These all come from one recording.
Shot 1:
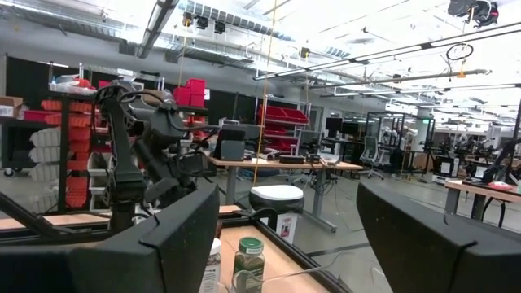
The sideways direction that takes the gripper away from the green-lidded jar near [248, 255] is right.
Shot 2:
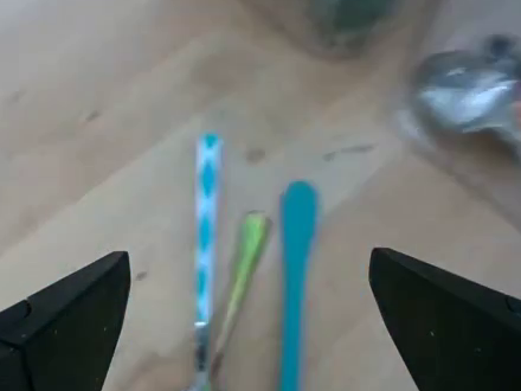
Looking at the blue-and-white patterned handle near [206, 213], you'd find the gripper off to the right in this shot.
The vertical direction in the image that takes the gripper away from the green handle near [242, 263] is up.
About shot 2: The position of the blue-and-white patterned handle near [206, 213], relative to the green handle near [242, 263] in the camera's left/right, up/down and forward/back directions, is 0.7 in left, 1.0 in up and 0.3 in forward.
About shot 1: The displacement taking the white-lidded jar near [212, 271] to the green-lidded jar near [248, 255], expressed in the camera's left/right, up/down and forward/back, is 2.3 in right, 0.8 in up and 0.6 in forward.
